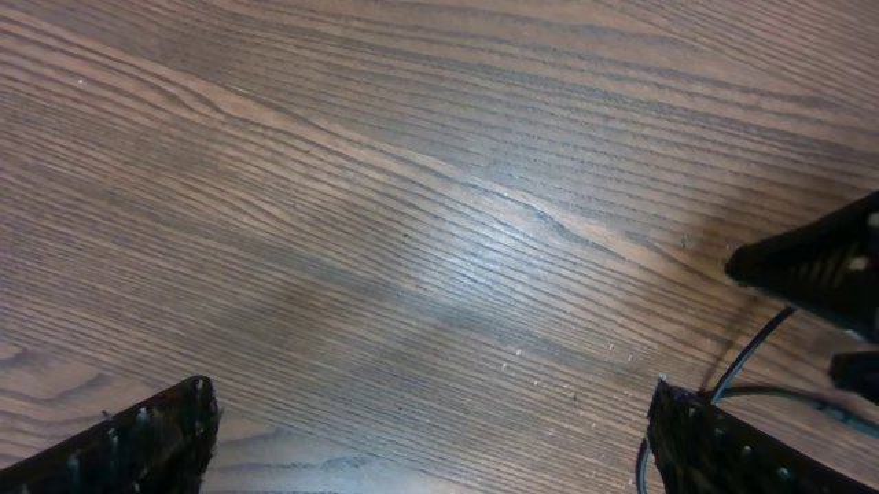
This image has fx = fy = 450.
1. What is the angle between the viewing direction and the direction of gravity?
About 5°
